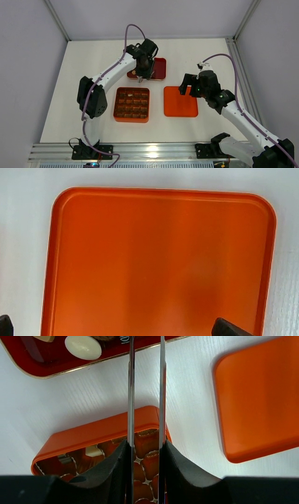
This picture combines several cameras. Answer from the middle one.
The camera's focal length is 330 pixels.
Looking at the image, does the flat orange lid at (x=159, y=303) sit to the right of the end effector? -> yes
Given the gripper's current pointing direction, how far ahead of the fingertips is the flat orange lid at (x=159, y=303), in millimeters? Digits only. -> 85
